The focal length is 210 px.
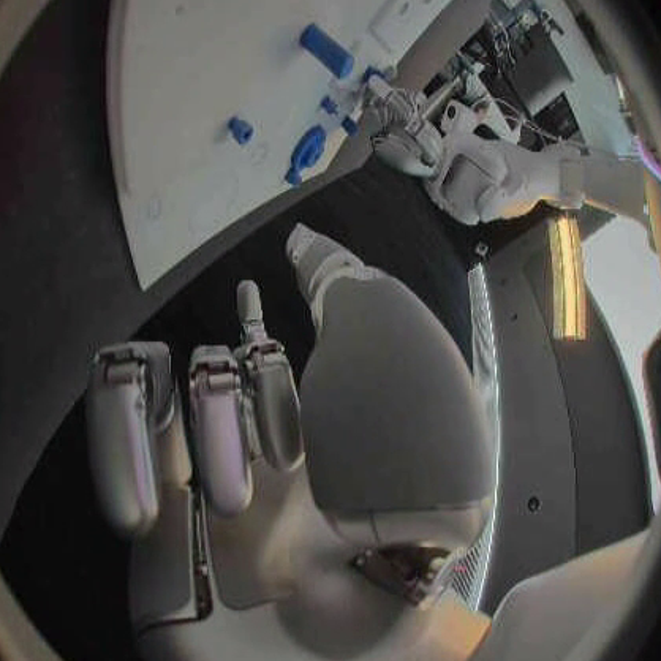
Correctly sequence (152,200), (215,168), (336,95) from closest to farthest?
(152,200) → (215,168) → (336,95)

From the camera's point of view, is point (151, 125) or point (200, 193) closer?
point (151, 125)

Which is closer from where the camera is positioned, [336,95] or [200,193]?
[200,193]

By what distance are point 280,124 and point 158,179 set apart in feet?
0.43

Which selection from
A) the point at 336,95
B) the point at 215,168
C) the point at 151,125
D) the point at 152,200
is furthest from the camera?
the point at 336,95

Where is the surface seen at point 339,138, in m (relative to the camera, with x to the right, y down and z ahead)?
(0.022, -0.278, 0.325)

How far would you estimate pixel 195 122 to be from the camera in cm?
8.6

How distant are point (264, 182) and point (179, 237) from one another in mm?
126

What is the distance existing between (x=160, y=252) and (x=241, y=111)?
4.79 inches

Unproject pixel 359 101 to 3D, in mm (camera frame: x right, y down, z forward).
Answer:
(54, -288, 261)

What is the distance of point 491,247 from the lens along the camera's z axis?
7.970 feet

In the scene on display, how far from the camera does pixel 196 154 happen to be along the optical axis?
109mm

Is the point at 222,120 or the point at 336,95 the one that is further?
the point at 336,95

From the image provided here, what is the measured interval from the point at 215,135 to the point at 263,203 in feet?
0.62

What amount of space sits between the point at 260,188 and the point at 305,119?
92 millimetres

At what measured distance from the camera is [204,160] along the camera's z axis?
0.12 metres

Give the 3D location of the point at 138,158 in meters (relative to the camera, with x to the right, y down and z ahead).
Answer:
(-0.099, -0.073, 0.067)

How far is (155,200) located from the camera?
0.11 meters

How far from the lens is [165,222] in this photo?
0.431ft

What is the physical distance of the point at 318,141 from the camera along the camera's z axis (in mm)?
240

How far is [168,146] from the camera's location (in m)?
0.08

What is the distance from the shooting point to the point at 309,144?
232 millimetres

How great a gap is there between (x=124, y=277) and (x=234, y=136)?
13.9 cm
